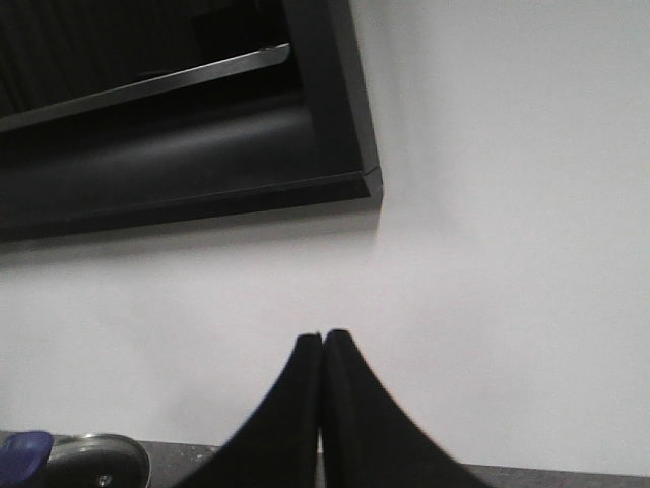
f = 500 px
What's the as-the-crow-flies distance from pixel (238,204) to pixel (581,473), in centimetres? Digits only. 42.3
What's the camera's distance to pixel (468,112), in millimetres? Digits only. 432
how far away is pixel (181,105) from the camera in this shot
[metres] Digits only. 0.488
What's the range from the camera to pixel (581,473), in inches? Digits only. 19.4
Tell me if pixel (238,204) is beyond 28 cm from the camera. yes
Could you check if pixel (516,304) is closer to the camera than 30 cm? no
